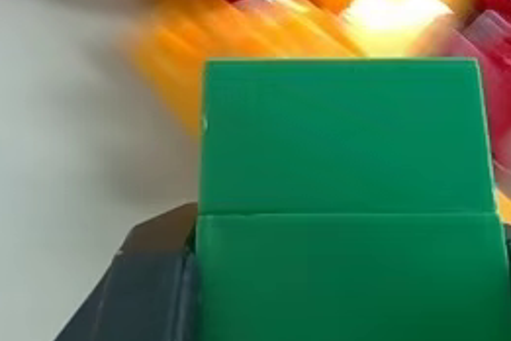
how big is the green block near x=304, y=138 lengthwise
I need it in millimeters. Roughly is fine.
31

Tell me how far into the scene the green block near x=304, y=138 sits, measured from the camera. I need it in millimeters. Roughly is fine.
85

